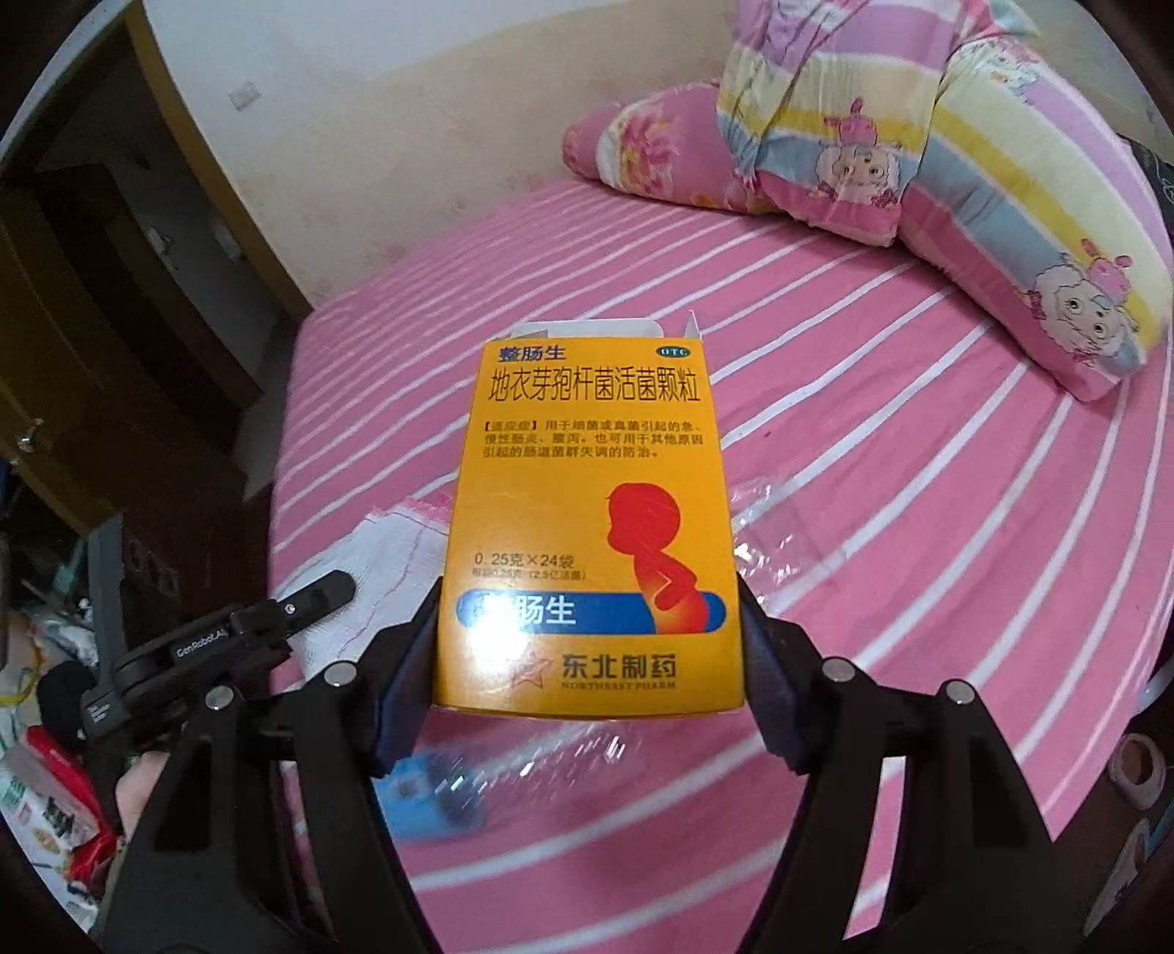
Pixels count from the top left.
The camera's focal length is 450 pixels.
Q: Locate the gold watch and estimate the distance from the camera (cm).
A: not in frame
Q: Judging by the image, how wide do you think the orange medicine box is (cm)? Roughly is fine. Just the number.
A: 7
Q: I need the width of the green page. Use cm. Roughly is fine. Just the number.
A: not in view
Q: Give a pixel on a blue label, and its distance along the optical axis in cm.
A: (455, 792), 22 cm
